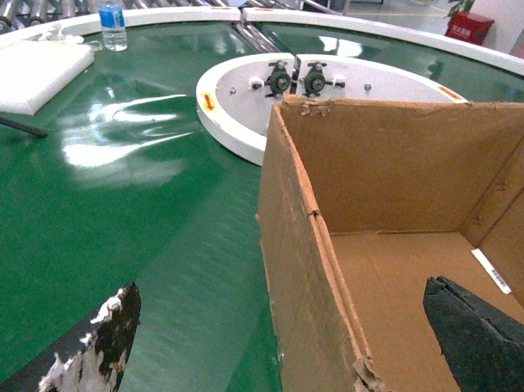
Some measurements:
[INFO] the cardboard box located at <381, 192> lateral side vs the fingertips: right
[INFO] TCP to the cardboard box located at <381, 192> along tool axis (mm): 317
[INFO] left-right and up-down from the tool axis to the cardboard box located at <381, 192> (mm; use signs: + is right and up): [151, -130]
